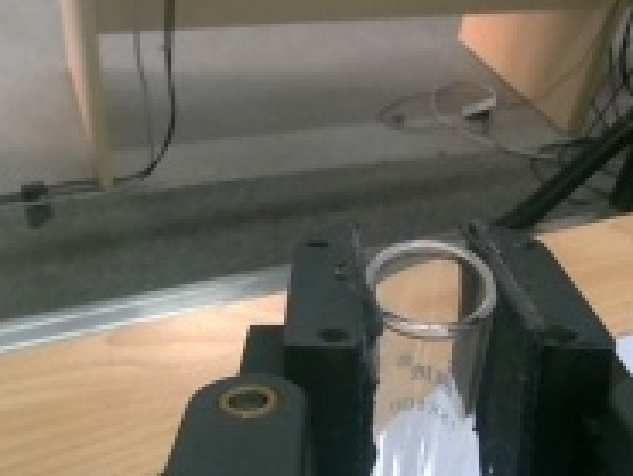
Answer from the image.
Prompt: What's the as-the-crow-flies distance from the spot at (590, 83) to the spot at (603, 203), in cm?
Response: 33.1 centimeters

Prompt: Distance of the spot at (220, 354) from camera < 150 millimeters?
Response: nope

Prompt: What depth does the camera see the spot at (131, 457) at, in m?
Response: 0.308 meters

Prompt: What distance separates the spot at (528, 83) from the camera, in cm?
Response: 198.8 centimeters

